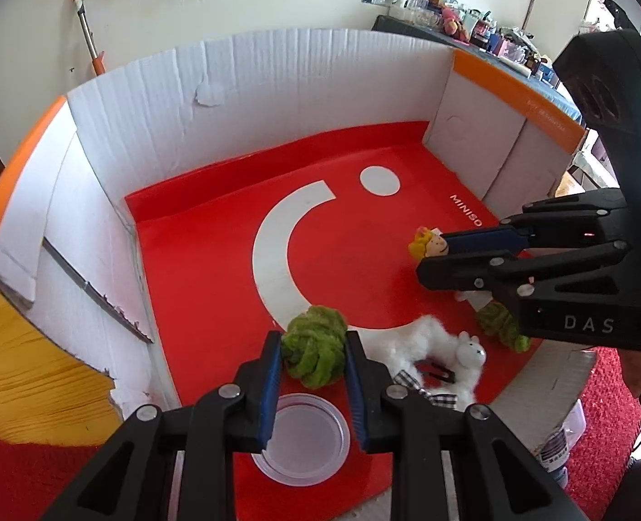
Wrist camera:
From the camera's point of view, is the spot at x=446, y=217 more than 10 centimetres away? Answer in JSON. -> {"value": true}
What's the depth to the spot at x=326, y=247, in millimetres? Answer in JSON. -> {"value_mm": 167}
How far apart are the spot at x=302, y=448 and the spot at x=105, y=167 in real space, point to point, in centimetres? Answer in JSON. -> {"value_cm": 17.6}
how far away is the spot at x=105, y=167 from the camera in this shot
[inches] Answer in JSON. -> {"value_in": 4.6}
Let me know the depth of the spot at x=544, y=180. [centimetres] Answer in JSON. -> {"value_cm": 15.1}
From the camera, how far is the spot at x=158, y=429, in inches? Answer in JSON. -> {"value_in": 2.3}
